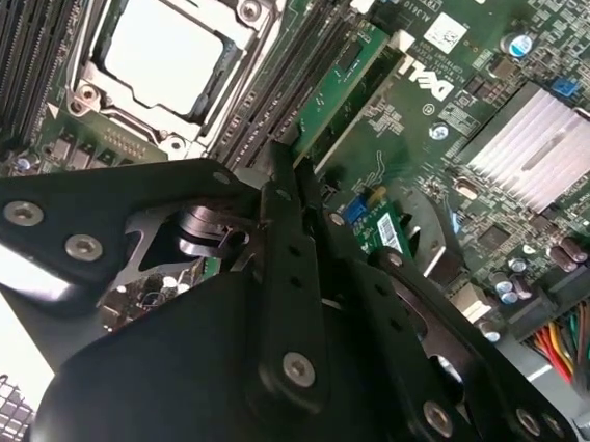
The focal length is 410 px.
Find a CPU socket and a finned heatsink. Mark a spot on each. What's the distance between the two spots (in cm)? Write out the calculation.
CPU socket: pixel (168, 49), depth: about 17.4 cm
Finned heatsink: pixel (528, 135), depth: about 16.9 cm
Gap in the image plane: about 15.4 cm
Depth gap = 17.4 - 16.9 = 0.5 cm
Total distance = sqrt(gap in the image plane^2 + depth gap^2) = sqrt(15.4^2 + 0.5^2) = 15.4 cm
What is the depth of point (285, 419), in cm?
6.1
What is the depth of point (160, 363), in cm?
6.4
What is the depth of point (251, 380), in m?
0.06
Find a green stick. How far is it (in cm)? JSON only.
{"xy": [342, 89], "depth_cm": 15.5}
